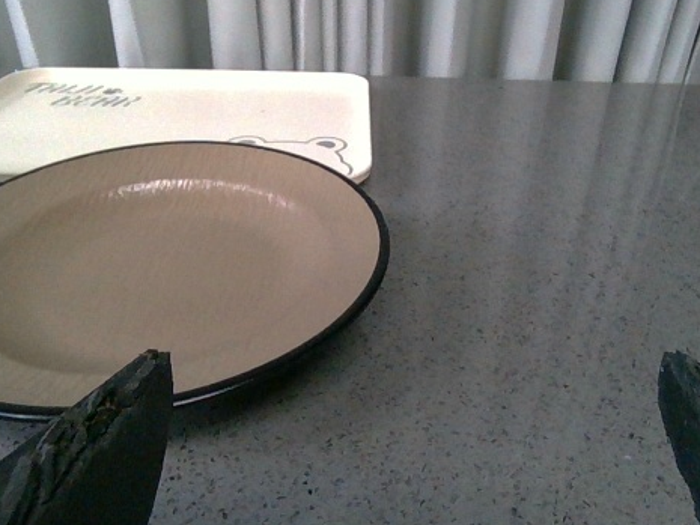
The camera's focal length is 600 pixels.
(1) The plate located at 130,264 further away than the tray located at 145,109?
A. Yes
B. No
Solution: B.
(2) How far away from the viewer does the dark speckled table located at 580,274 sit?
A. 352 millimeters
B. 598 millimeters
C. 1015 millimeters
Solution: A.
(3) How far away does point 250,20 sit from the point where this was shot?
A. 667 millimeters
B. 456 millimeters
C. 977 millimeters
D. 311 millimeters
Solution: A.
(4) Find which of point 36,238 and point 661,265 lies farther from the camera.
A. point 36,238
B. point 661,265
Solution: B.
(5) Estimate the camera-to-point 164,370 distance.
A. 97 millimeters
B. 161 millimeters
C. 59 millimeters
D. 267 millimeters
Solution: A.
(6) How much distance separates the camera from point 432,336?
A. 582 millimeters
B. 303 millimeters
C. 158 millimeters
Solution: B.
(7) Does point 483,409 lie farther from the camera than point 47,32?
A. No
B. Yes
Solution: A.
